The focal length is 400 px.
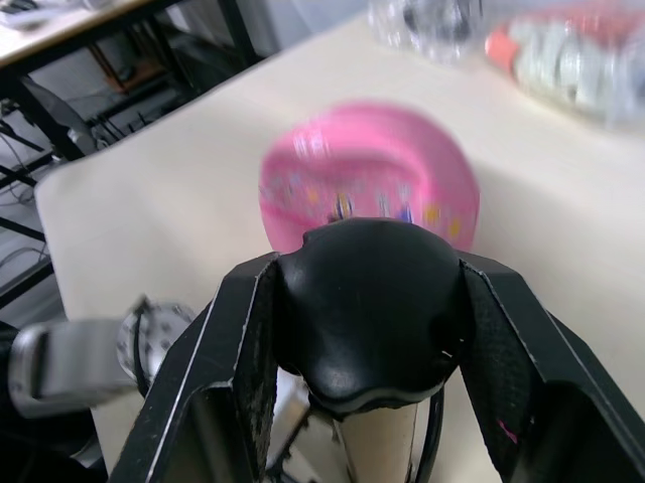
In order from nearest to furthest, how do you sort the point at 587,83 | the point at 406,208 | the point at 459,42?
the point at 406,208 → the point at 587,83 → the point at 459,42

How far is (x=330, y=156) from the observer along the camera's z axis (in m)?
0.30

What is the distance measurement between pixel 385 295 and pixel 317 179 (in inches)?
9.82

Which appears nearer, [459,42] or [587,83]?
[587,83]

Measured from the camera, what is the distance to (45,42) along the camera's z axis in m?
1.12

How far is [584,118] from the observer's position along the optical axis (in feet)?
1.49

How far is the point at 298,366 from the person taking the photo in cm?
7.9

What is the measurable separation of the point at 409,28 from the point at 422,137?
47.8 cm

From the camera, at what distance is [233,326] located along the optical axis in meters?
0.07

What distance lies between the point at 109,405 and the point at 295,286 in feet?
1.17

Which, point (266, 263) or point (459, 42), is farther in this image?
point (459, 42)

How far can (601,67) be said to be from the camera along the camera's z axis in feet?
1.40

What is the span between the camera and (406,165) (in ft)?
0.87

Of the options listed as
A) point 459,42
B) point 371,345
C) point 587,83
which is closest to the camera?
point 371,345

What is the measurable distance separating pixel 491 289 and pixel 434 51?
634 millimetres

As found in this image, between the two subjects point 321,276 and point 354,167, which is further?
point 354,167

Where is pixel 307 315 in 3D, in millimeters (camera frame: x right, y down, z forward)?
(-3, 15, 79)

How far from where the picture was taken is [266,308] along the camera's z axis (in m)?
0.08

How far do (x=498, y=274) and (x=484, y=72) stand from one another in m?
0.58

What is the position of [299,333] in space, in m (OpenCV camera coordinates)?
(-0.005, 0.019, 0.079)

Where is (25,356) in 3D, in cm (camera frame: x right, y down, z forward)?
(-20.7, 7.9, 26.7)

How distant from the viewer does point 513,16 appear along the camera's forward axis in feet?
2.00
